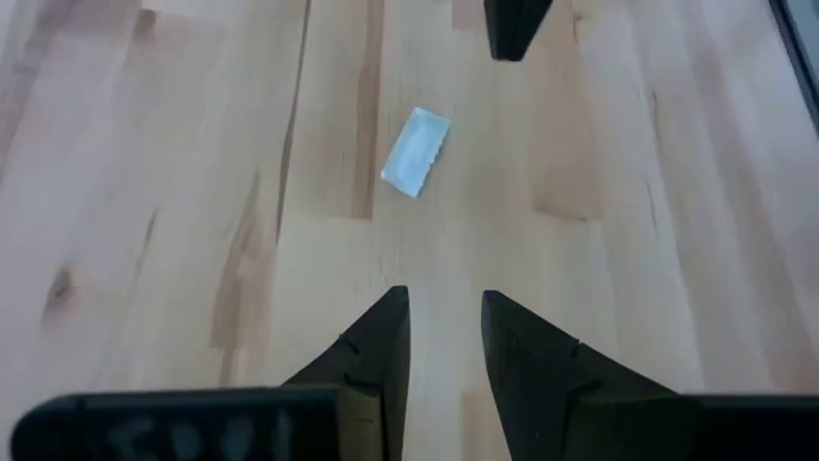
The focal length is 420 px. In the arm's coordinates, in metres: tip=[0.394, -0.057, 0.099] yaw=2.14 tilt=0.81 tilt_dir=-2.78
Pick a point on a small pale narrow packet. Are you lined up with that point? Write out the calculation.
Small pale narrow packet: at (419, 142)
Spot straight below the gripper: (396, 356)
Error right in the image ≈ 0.010 m
Error up in the image ≈ 0.112 m
Image right, in the arm's axes = (cos(yaw), sin(yaw)) = (cos(2.14), sin(2.14)) = (-0.539, 0.842)
Image up, in the arm's axes = (-sin(yaw), cos(yaw)) = (-0.842, -0.539)
Move = error right × image right + error up × image up = 0.010 × (-0.539, 0.842) + 0.112 × (-0.842, -0.539) = (-0.100, -0.052) m
New position = tip + move = (0.394, -0.057) + (-0.100, -0.052) = (0.294, -0.109) m
Length of the move = √((-0.100)² + (-0.052)²) = 0.113 m
Lined up (within 0.02 m)? 0.113 ≥ 0.02, so no
